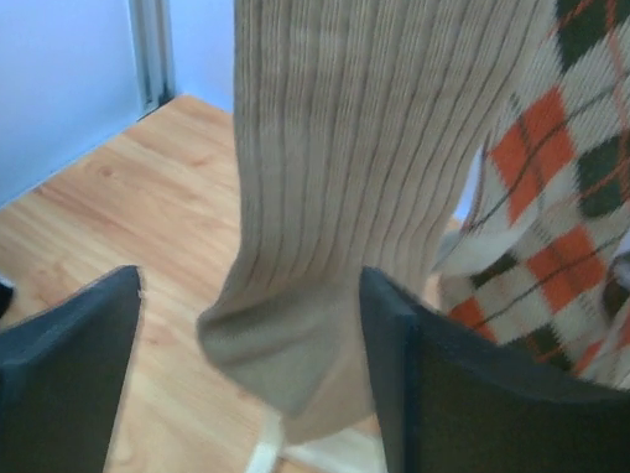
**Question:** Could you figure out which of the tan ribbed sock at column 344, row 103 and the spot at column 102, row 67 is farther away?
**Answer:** The spot at column 102, row 67

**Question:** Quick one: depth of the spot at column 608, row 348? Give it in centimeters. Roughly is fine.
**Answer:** Approximately 27 cm

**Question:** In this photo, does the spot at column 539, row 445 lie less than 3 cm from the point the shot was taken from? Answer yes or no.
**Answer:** No

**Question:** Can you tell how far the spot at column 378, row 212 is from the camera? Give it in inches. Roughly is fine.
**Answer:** Approximately 6 in

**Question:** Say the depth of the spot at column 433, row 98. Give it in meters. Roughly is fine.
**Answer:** Approximately 0.12 m

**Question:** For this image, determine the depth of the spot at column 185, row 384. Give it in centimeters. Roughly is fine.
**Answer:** Approximately 35 cm

